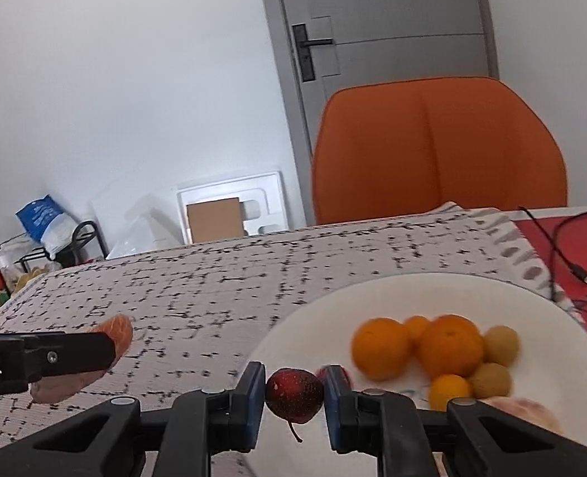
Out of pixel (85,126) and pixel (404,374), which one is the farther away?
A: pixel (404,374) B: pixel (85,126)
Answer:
B
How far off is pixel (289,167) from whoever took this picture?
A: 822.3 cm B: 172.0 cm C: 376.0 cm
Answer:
B
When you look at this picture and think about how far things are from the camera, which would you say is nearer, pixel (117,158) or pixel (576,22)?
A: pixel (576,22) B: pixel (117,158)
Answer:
A
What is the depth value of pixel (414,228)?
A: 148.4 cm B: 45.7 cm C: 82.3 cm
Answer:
B
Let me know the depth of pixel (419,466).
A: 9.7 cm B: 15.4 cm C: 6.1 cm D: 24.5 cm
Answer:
C
